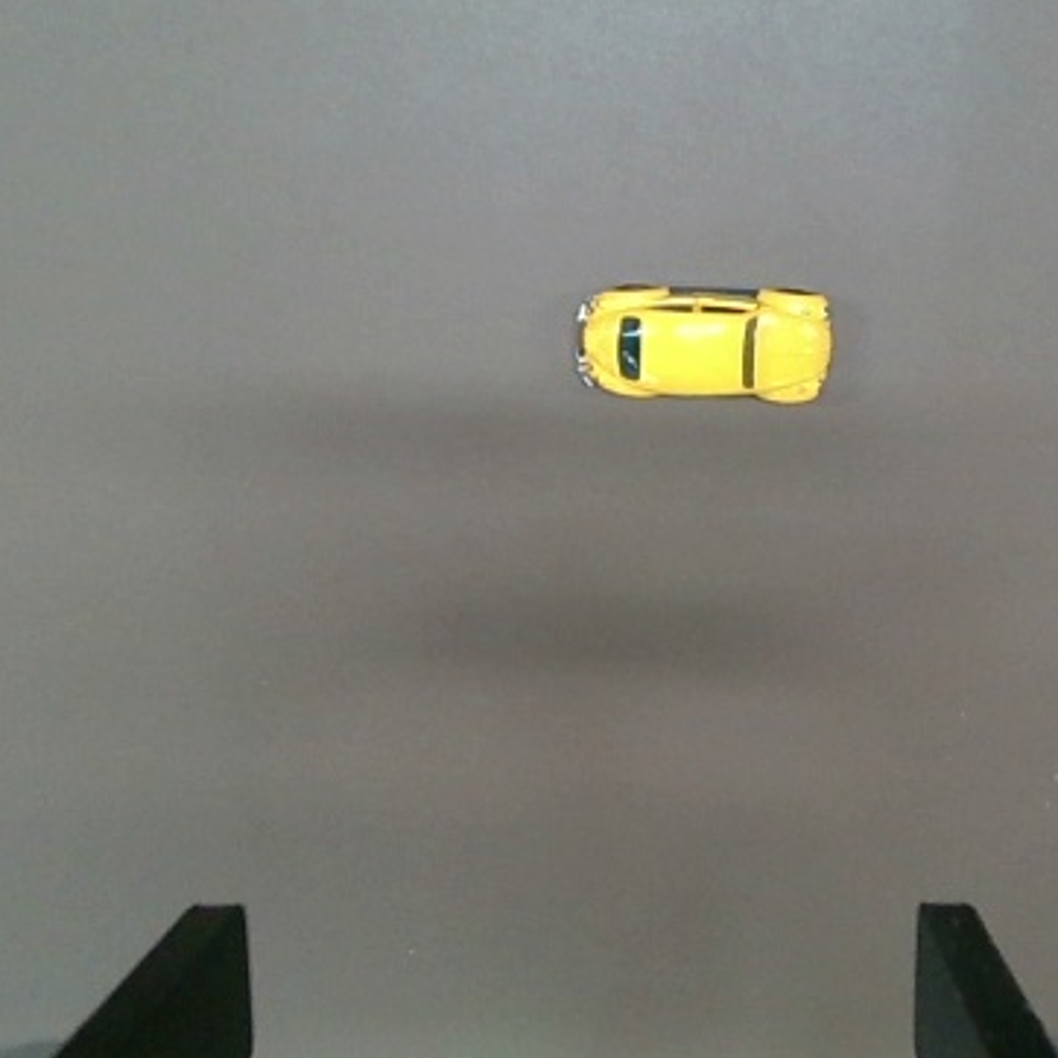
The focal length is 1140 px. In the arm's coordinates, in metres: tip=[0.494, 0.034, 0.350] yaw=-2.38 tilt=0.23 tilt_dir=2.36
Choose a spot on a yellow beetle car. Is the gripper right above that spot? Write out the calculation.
Yellow beetle car: at (653, 343)
Where the gripper would land: (627, 391)
Offset right in the image ≈ 0.011 m
Offset up in the image ≈ 0.022 m
Image right, in the arm's axes = (cos(yaw), sin(yaw)) = (cos(-2.38), sin(-2.38)) = (-0.724, -0.690)
Image up, in the arm's axes = (-sin(yaw), cos(yaw)) = (0.690, -0.724)
Move = offset right · image right + offset up · image up = 0.011 · (-0.724, -0.690) + 0.022 · (0.690, -0.724) = (0.007, -0.024) m
Goal = tip + move = (0.494, 0.034) + (0.007, -0.024) = (0.501, 0.010) m
Distance to move = √(0.007² + (-0.024)²) = 0.025 m
Lined up (within 0.02 m)? 0.025 ≥ 0.02, so no
